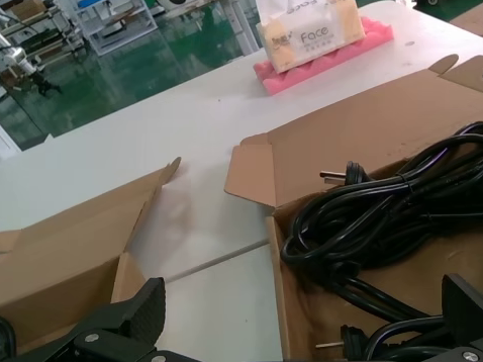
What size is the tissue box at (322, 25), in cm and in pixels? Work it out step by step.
Physical size ≈ 16.1 cm
Edge pixels: (264, 48), (358, 11)
Size in pixels = √((358 − 264)² + (48 − 11)²) = 101 px
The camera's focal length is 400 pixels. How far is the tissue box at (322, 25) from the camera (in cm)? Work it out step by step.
Distance = focal length × physical size / size in pixels = 400 × 16.1 / 101 = 63.8 cm
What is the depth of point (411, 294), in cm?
28.9
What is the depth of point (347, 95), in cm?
56.8
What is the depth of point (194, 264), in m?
0.40
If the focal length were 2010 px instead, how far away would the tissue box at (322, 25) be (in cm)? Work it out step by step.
Distance = focal length × physical size / size in pixels = 2010 × 16.1 / 101 = 320.4 cm
